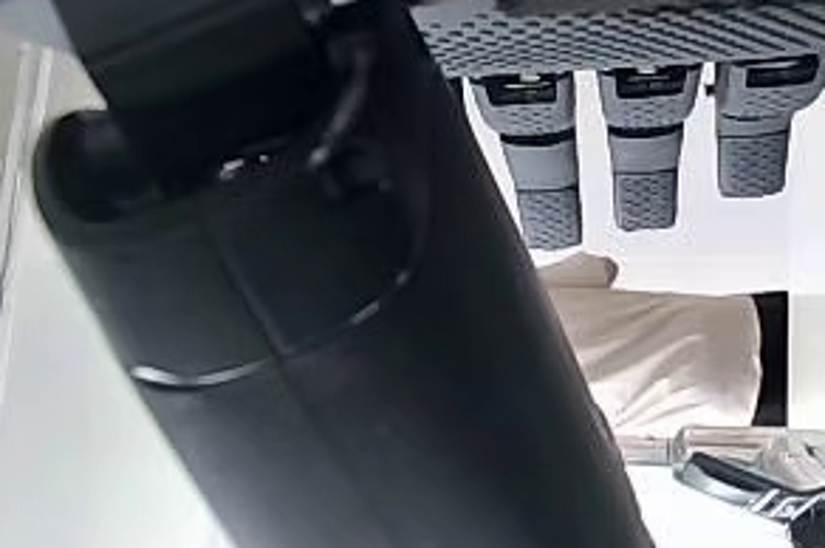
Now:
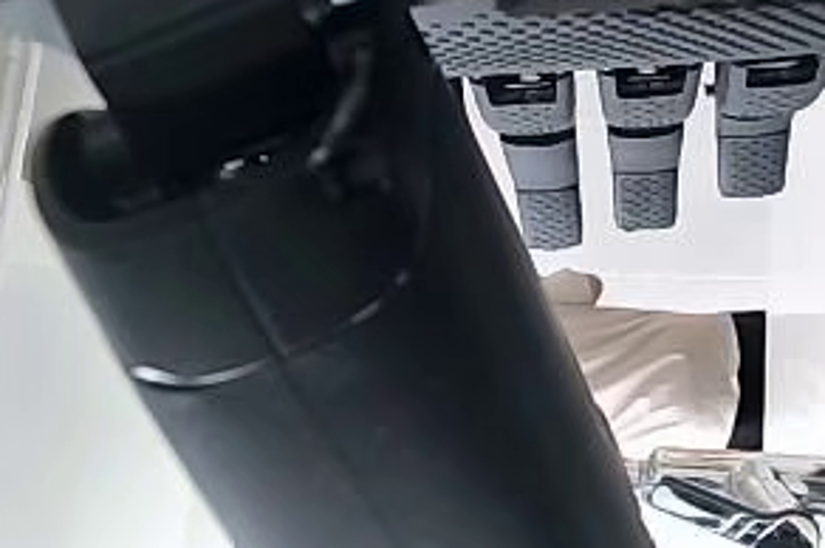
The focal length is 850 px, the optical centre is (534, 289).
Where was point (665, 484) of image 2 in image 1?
[695, 461]
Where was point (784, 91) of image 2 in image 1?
on the gripper
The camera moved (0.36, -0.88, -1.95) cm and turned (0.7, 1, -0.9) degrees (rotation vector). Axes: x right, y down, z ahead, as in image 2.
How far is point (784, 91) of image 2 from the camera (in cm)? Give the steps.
Match in image 1: it moves with the camera, so can't triangulate
Estimated depth ~ 14.0 cm
